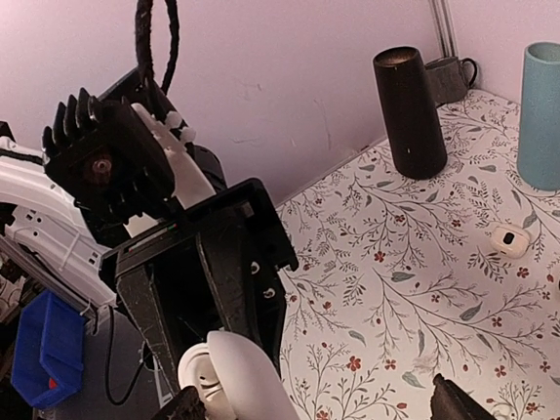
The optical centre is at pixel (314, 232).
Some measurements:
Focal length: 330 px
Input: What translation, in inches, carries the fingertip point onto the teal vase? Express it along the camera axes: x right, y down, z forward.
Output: [11.9, -8.4, 9.5]
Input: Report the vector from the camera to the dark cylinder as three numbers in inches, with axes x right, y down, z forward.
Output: [5.4, -7.2, 17.7]
